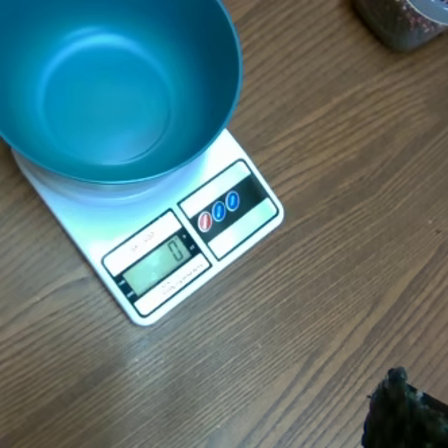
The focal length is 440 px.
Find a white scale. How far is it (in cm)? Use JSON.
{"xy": [159, 231], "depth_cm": 33.3}
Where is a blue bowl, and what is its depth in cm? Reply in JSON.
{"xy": [105, 76], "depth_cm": 32.8}
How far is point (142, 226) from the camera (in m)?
0.330
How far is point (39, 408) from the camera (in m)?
0.315
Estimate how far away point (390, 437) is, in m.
0.088
